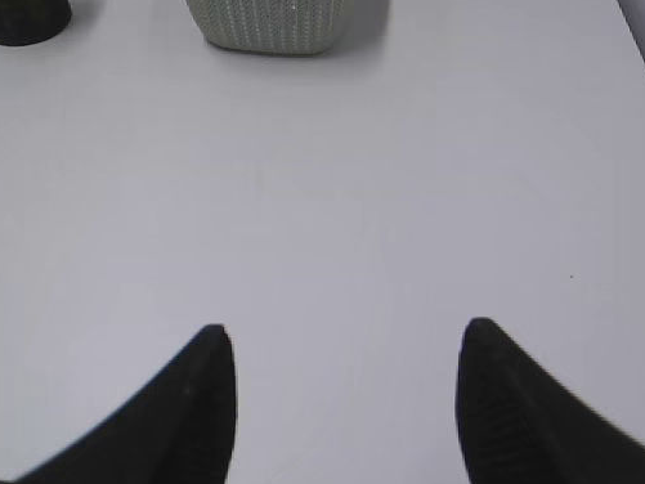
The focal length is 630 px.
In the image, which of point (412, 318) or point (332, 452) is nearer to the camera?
point (332, 452)

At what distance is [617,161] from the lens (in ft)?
1.488

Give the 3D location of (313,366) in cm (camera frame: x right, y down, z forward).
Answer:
(-0.5, 6.9, 35.4)

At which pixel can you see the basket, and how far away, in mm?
(280, 12), 492 mm

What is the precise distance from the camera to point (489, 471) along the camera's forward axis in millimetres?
101

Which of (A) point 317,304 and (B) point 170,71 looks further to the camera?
(B) point 170,71

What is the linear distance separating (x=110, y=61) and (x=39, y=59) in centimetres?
5.6

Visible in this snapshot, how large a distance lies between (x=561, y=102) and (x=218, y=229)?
0.950ft

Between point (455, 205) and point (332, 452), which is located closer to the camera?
point (332, 452)

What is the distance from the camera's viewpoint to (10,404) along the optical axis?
0.344 metres

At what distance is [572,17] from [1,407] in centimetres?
53.9

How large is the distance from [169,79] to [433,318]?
0.295m

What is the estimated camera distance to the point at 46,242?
1.348 feet

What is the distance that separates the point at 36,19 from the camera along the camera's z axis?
53.5cm

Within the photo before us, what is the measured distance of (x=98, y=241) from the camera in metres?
0.411

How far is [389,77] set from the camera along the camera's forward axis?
51.6 centimetres

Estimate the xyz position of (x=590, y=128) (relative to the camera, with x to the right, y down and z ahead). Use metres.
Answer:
(0.205, -0.087, 0.476)

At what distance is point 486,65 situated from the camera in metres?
0.525
